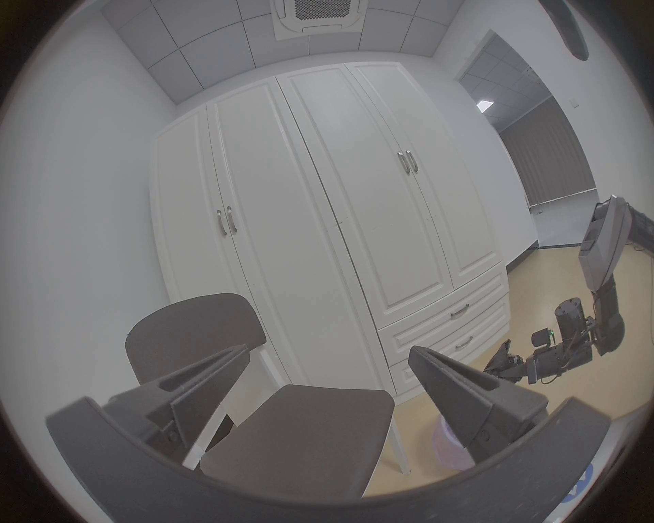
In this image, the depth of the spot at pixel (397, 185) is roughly 67.3 cm.
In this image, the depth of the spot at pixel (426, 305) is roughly 67.2 cm.
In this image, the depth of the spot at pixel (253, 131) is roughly 64.2 cm.
